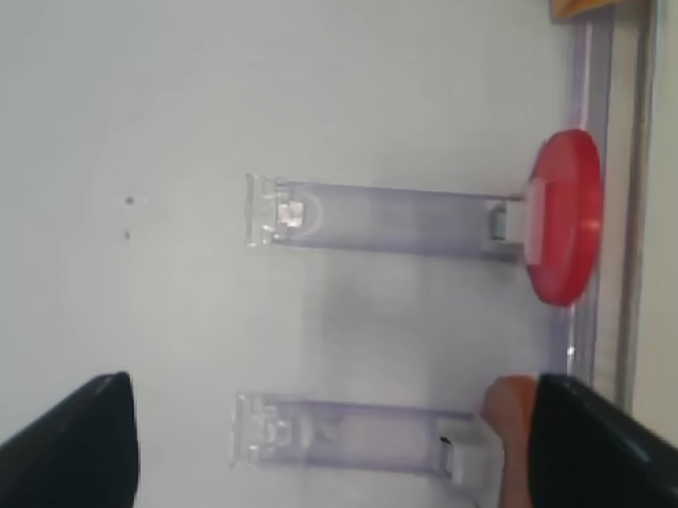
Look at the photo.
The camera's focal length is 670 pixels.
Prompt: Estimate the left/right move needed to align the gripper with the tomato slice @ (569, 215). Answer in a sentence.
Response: Seen from the wrist camera, the tomato slice @ (569, 215) is offset from the fingertips by 10.6 centimetres to the right.

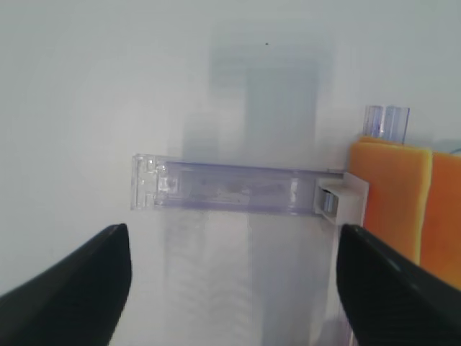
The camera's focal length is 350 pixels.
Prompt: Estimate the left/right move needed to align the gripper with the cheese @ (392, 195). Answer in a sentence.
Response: Seen from the wrist camera, the cheese @ (392, 195) is offset from the fingertips by 8.6 centimetres to the right.

